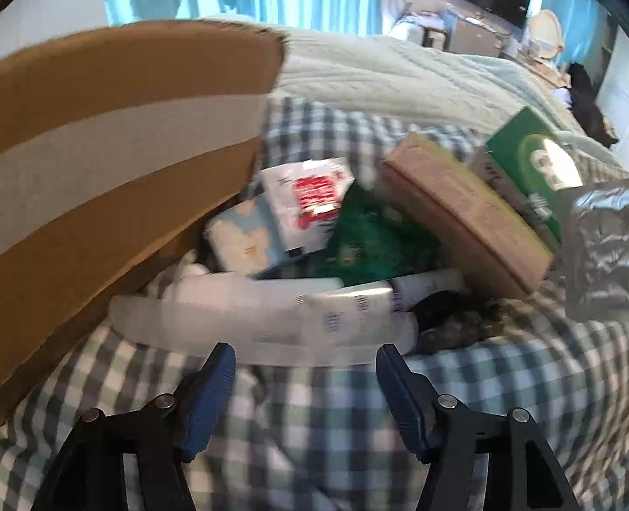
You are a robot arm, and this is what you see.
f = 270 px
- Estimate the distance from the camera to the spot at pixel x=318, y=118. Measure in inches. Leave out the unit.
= 8.1
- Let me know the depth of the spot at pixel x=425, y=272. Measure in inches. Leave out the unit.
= 6.1
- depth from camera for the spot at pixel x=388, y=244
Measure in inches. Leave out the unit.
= 6.2
